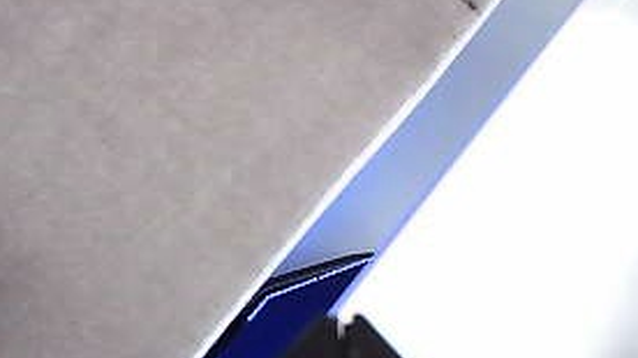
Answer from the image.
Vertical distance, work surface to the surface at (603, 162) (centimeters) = 0.0
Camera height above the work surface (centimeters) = 36.5
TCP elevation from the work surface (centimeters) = 23.8
